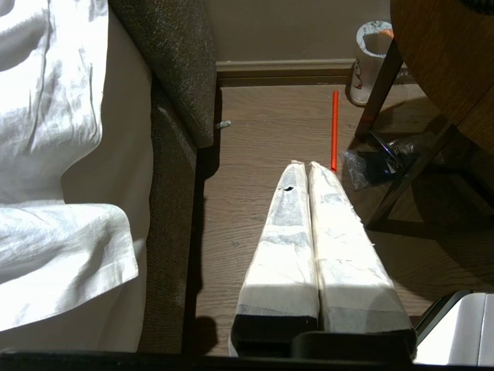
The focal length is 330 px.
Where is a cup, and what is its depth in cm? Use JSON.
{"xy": [371, 56], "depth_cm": 67.8}
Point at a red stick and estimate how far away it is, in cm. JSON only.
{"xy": [335, 128], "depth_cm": 82.6}
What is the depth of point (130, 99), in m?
0.408
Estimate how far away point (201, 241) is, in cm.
73.3
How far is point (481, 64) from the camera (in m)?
0.250
